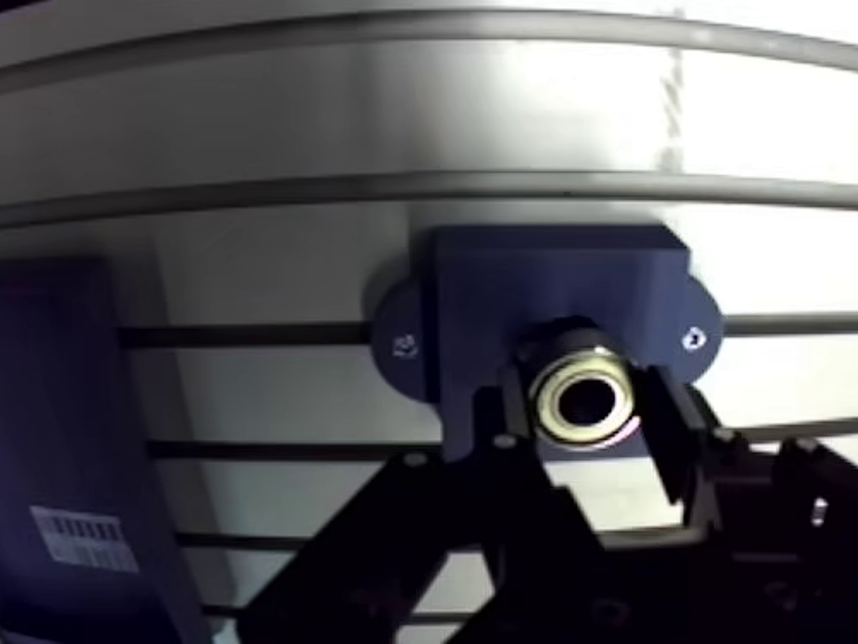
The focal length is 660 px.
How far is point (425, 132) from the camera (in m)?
0.191
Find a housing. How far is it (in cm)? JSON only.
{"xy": [545, 283], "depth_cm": 18.8}
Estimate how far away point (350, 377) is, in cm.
22.8
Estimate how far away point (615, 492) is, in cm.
25.6
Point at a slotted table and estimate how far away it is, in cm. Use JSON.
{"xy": [435, 105], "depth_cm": 18.7}
